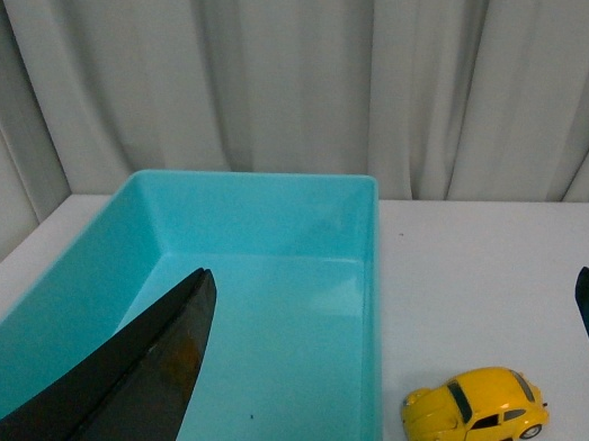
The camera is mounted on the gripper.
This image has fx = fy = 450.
Relative to the toy, is the camera's pointing error a leftward one? Answer in JSON.
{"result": "yes"}

Suppose a fan blew on the toy from the side that faces the centre of the picture. Which way would it get pushed, right or left? Answer in JSON.
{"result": "right"}

